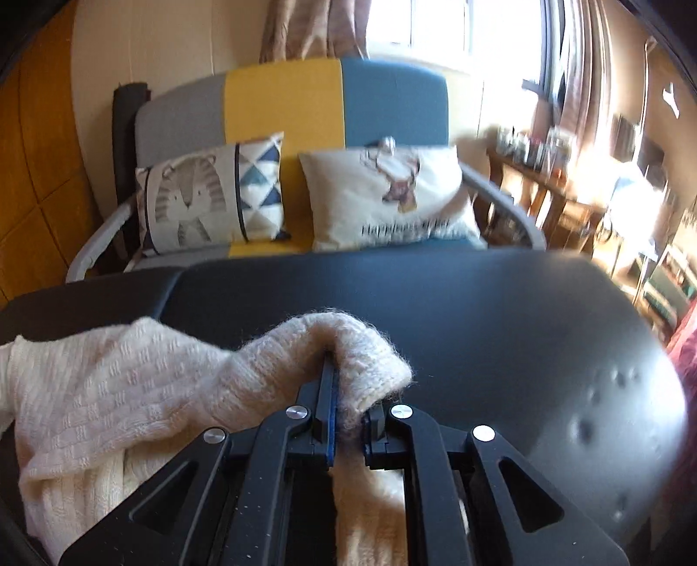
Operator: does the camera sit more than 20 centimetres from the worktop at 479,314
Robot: yes
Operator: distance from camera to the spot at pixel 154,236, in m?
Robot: It's about 0.70 metres away.
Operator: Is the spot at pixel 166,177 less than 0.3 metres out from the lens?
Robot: no
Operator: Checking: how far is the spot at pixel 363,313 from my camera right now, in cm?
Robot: Its depth is about 33 centimetres.
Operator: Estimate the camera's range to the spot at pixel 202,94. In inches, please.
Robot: That's 25 inches.
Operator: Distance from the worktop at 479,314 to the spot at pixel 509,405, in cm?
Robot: About 13 centimetres apart.
